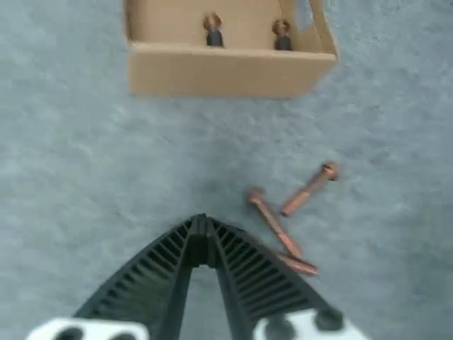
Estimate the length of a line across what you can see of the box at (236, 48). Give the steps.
Real span ≈ 19.0 cm
Endpoints: (130, 48), (336, 48)
Span in pixels = 336 − 130 = 206 px
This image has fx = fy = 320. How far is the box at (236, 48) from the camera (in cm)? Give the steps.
Distance = focal length × real span ÷ span in pixels = 320 × 19.0 ÷ 206 = 29.5 cm
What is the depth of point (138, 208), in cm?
27.0
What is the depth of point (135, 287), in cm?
9.1
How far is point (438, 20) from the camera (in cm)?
48.3
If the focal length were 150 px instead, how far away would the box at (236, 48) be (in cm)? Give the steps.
Distance = focal length × real span ÷ span in pixels = 150 × 19.0 ÷ 206 = 13.8 cm
